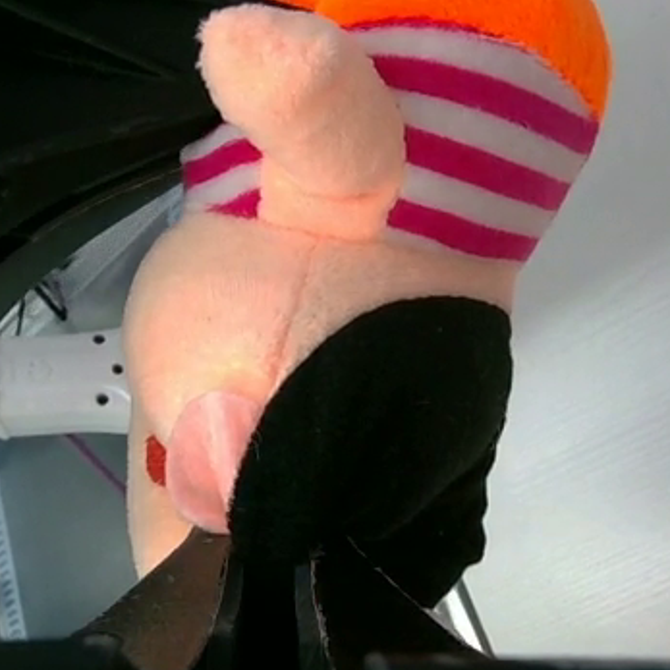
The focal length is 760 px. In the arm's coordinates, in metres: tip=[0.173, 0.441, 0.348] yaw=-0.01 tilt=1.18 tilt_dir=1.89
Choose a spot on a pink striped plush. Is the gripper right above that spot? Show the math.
Pink striped plush: pixel (499, 130)
Spot straight below the gripper: (276, 491)
Offset right in the picture ≈ 0.049 m
Offset up in the picture ≈ 0.060 m
Picture right, in the arm's axes = (cos(yaw), sin(yaw)) = (cos(-0.01), sin(-0.01)) = (1.000, -0.010)
Picture up, in the arm's axes = (-sin(yaw), cos(yaw)) = (0.010, 1.000)
Move = offset right × picture right + offset up × picture up = 0.049 × (1.000, -0.010) + 0.060 × (0.010, 1.000) = (0.050, 0.060) m
New position = tip + move = (0.173, 0.441) + (0.050, 0.060) = (0.223, 0.501) m
Length of the move = √(0.050² + 0.060²) = 0.078 m
Lined up (within 0.02 m)? 0.078 ≥ 0.02, so no
